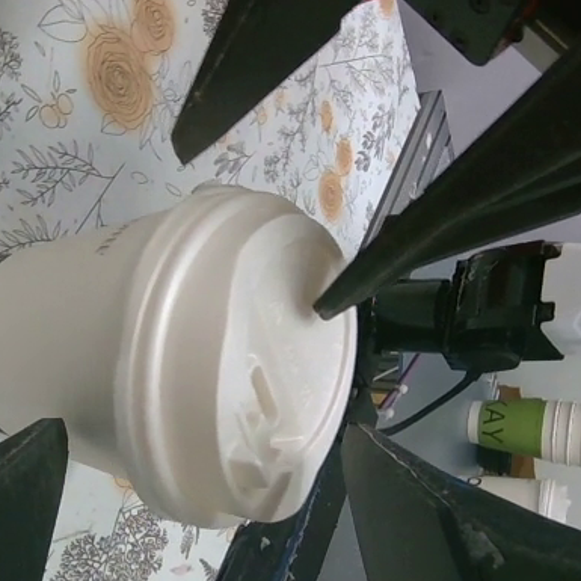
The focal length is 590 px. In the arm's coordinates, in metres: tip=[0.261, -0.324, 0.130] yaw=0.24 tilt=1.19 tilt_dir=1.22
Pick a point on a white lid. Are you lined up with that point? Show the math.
White lid: pixel (237, 384)
Going straight down, the gripper lands at: (204, 434)
Offset right in the picture ~ -0.011 m, after correcting for the viewing angle (in raw pixels, the point is right of the landing spot)
Offset up in the picture ~ 0.013 m
Picture right, in the arm's axes = (cos(yaw), sin(yaw)) = (cos(0.24), sin(0.24)) = (0.971, 0.238)
Picture up, in the arm's axes = (-sin(yaw), cos(yaw)) = (-0.238, 0.971)
Move = offset right * picture right + offset up * picture up = -0.011 * (0.971, 0.238) + 0.013 * (-0.238, 0.971) = (-0.014, 0.010) m
Target = tip + move = (0.261, -0.324) + (-0.014, 0.010) = (0.247, -0.314) m
Distance to move = sqrt((-0.014)**2 + 0.010**2) = 0.017 m
Lined up (within 0.02 m)? 0.017 < 0.02, so yes
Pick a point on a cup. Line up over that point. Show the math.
Cup: pixel (163, 331)
Going straight down, the gripper lands at: (204, 434)
Offset right in the picture ~ -0.027 m
Offset up in the picture ~ 0.024 m
Picture right, in the arm's axes = (cos(yaw), sin(yaw)) = (cos(0.24), sin(0.24)) = (0.971, 0.238)
Picture up, in the arm's axes = (-sin(yaw), cos(yaw)) = (-0.238, 0.971)
Move = offset right * picture right + offset up * picture up = -0.027 * (0.971, 0.238) + 0.024 * (-0.238, 0.971) = (-0.032, 0.017) m
Target = tip + move = (0.261, -0.324) + (-0.032, 0.017) = (0.229, -0.307) m
Distance to move = sqrt((-0.032)**2 + 0.017**2) = 0.036 m
Lined up already (within 0.02 m)? 0.036 >= 0.02, so no
